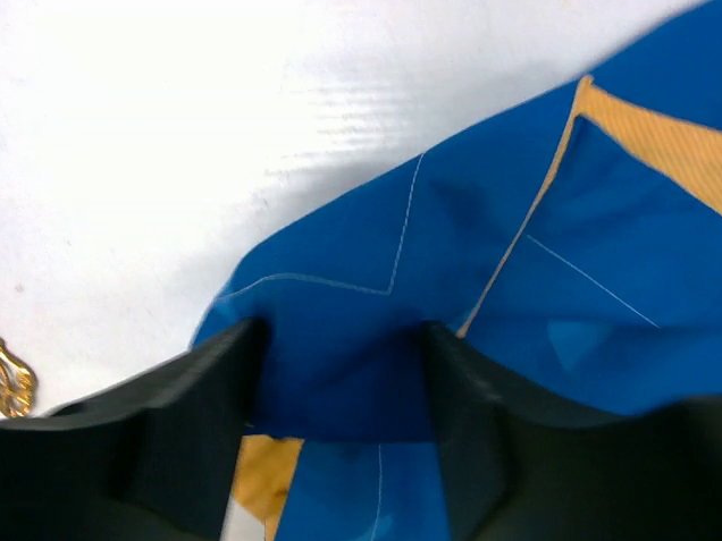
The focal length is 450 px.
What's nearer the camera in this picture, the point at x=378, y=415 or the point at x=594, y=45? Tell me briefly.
The point at x=378, y=415 is closer to the camera.

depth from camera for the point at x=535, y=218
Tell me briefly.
It's 0.183 m away.

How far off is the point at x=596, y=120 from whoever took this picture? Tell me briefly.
About 0.176 m from the camera.

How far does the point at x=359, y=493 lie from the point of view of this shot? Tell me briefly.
The depth is 0.190 m.

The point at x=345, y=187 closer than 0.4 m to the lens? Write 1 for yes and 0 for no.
1

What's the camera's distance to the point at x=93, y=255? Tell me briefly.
It's roughly 0.190 m from the lens.

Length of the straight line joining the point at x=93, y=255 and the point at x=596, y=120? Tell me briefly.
Roughly 0.216 m in a straight line.

